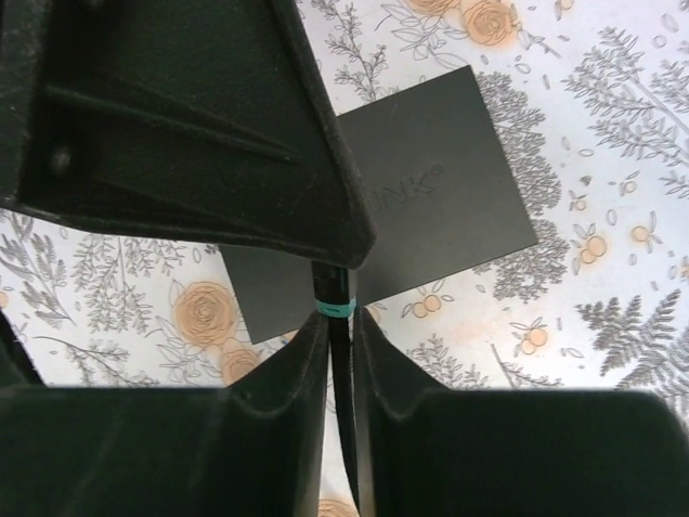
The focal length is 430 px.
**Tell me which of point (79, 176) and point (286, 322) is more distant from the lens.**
Point (286, 322), by depth.

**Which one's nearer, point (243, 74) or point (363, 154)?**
The closer one is point (243, 74).

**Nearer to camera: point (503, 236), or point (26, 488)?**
Point (26, 488), by the look of it.

